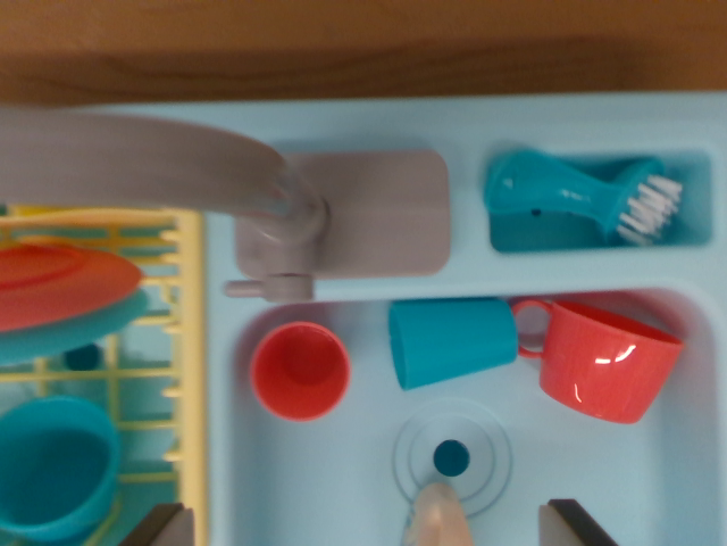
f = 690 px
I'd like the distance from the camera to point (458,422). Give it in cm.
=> Maybe 34.6cm.
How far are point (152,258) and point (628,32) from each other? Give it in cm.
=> It's about 28.1cm.
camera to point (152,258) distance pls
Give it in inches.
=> I'd say 12.3in.
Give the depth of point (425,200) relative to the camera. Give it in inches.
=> Somewhere near 10.4in.
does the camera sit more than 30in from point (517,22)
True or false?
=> false
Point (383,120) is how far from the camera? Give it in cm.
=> Around 28.4cm.
